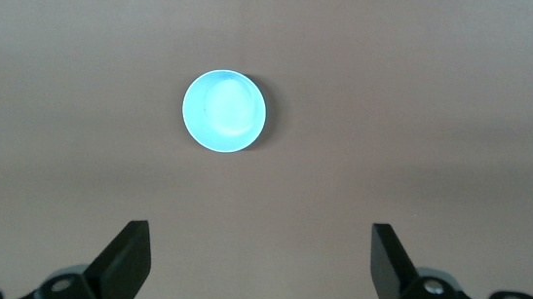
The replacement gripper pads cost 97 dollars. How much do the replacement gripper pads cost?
The replacement gripper pads cost 97 dollars.

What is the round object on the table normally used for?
Holding food

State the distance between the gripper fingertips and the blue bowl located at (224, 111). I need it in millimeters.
420 mm

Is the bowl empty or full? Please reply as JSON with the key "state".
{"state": "empty"}

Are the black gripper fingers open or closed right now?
Open, fingers wide apart

